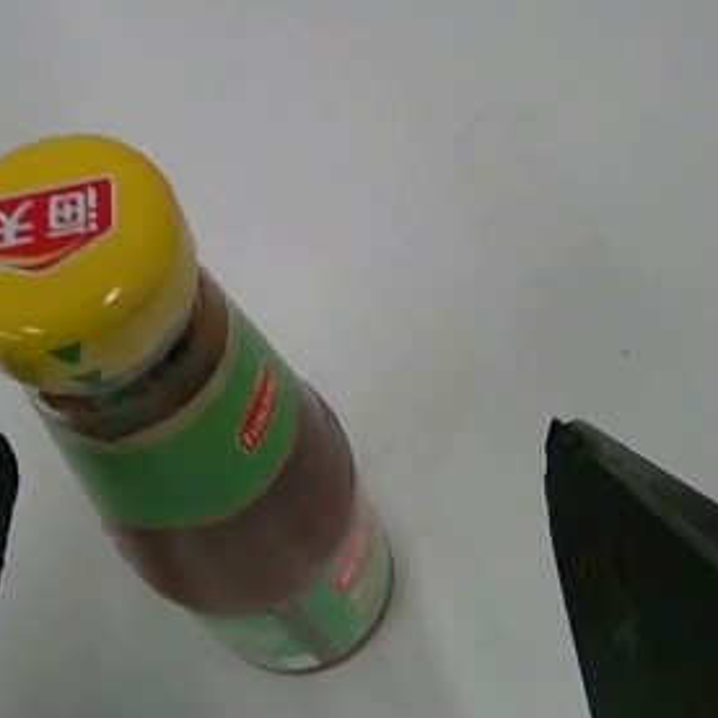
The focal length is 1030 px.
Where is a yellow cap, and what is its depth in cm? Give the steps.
Location: (63, 250)
Opposite edges: (9, 154), (120, 376)
Span in the image = sqrt((120 - 9)^2 + (376 - 154)^2) = 248 px
Real span ≈ 3.2 cm
Depth = focal length * real span / span in the image = 1030 * 3.2 / 248 = 13.3 cm
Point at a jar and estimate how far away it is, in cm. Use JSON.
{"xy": [213, 462], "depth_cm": 16.0}
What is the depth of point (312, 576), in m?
0.204
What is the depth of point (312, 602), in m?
0.216
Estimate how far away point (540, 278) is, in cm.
32.1
